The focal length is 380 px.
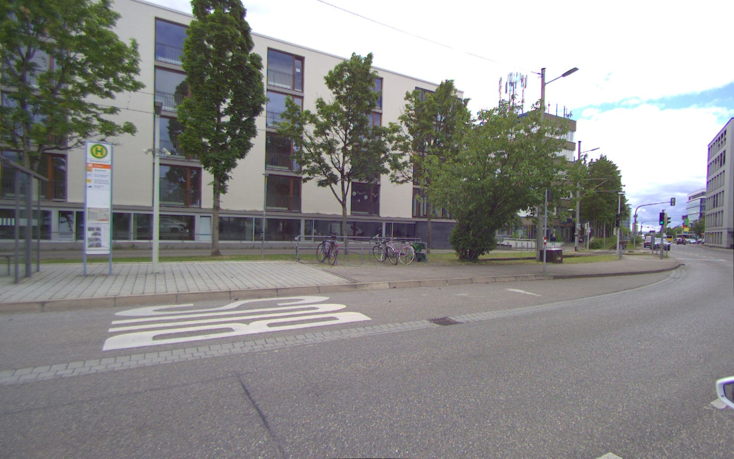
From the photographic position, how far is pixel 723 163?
63.3 metres

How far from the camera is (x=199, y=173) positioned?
2319 centimetres

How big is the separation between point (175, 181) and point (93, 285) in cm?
1932

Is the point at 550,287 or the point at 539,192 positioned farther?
the point at 539,192

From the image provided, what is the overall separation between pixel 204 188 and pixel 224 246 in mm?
3888

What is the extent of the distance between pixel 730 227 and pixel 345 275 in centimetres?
7947

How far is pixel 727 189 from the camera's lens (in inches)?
2451

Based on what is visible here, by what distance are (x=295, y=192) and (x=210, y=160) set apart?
1166 centimetres

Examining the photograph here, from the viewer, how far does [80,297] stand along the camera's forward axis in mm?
6610

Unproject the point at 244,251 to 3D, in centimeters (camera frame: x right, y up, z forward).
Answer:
(-669, -96, 2001)

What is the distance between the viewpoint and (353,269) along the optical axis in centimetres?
1156

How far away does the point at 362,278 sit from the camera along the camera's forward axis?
976 centimetres

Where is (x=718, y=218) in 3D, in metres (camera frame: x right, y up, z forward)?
(60.62, 2.27, 65.51)

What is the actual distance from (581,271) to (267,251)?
14.5m

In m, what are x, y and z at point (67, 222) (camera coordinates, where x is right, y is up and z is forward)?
(-19.12, 0.58, 23.77)

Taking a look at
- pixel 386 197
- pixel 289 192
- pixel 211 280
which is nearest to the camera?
pixel 211 280

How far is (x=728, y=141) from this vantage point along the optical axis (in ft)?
204

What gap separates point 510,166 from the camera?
14.6 meters

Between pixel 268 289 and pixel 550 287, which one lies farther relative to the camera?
pixel 550 287

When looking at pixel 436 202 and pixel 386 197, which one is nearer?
pixel 436 202

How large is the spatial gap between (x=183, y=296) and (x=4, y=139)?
14.9m

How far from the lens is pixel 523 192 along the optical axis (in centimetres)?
1372

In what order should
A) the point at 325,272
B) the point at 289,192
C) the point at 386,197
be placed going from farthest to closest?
1. the point at 386,197
2. the point at 289,192
3. the point at 325,272
